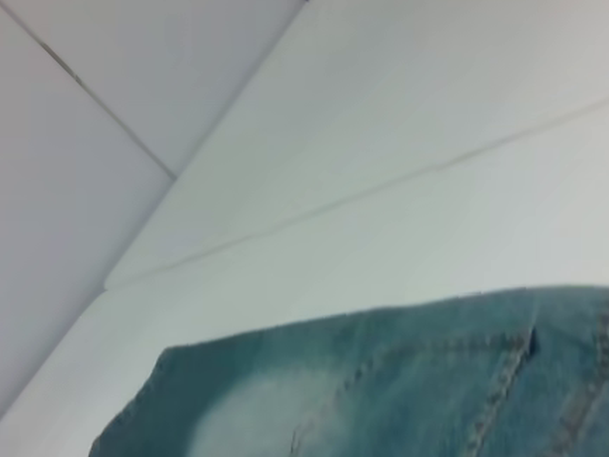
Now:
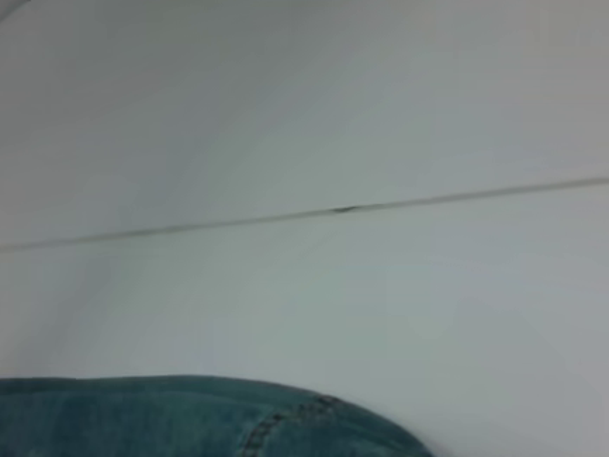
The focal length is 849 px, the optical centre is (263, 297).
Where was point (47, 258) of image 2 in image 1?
[377, 200]
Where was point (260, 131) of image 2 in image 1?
[558, 39]
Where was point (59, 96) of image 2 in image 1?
[354, 72]
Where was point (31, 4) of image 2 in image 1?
[308, 7]
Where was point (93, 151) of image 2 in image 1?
[396, 106]
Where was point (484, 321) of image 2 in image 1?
out of view
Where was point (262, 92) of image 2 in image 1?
[552, 6]
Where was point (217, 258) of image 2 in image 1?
[539, 156]
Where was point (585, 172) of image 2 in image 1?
out of view
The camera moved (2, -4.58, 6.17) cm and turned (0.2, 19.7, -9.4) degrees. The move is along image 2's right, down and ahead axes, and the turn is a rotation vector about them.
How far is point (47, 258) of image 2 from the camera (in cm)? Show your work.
In image 1: (377, 200)
Lens distortion: small
Without the rotation = (377, 200) rotated by (-0.2, -19.7, 9.4) degrees = (98, 198)
Shift in y = 198 - 258 = -60 px
Pixels from centre = 198 - 297 = -99 px
Depth = (focal length · move down - pixels from centre · move ahead) / shift = (849 · (-4.58) - (-99) · 6.17) / (-60) = (-3888.42 - (-610.83)) / (-60) = -3277.59 / (-60) = 54.6 cm
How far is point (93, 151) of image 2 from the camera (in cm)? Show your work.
In image 1: (396, 106)
Lens distortion: small
Without the rotation = (396, 106) rotated by (-0.2, -19.7, 9.4) degrees = (132, 109)
Shift in y = 109 - 151 = -42 px
Pixels from centre = 109 - 297 = -188 px
Depth = (focal length · move down - pixels from centre · move ahead) / shift = (849 · (-4.58) - (-188) · 6.17) / (-42) = (-3888.42 - (-1159.96)) / (-42) = -2728.46 / (-42) = 65.0 cm
